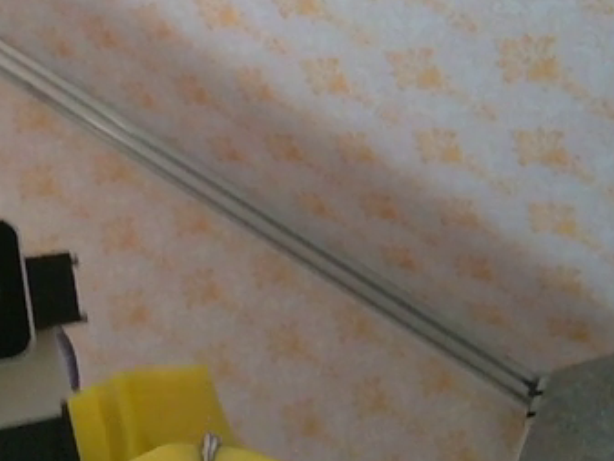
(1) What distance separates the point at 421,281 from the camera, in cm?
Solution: about 88.9 cm
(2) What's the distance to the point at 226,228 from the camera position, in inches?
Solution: about 35.9 in
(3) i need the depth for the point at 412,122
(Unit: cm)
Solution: about 66.7 cm
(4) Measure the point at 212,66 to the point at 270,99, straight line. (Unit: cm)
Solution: about 7.1 cm
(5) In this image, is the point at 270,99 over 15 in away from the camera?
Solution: yes
